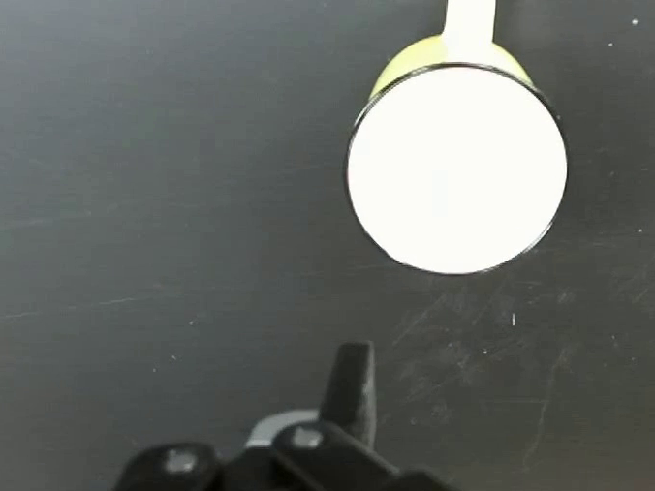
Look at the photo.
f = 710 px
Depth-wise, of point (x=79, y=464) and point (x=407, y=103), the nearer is point (x=407, y=103).
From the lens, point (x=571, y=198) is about 0.383 metres away.
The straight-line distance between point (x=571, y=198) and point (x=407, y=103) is 0.155 metres.
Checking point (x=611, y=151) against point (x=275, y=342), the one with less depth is point (x=611, y=151).
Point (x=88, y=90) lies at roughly 0.391 metres from the camera.
